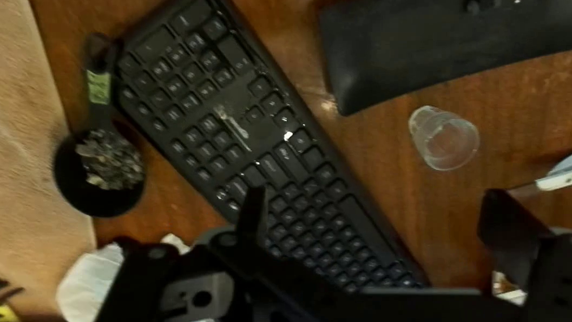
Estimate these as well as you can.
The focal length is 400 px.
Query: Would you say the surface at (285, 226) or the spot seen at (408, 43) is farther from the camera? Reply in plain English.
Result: The surface at (285, 226), by depth.
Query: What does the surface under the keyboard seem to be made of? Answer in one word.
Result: Wood
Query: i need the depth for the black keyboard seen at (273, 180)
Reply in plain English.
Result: The camera is 40.4 centimetres from the black keyboard seen at (273, 180).
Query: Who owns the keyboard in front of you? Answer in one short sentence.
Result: I can't tell from the photo who owns the keyboard.
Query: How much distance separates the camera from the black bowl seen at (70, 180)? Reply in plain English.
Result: Roughly 38.0 centimetres from the viewpoint.
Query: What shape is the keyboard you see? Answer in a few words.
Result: A long rectangle
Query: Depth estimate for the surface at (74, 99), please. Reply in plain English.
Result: Approximately 37.3 centimetres.
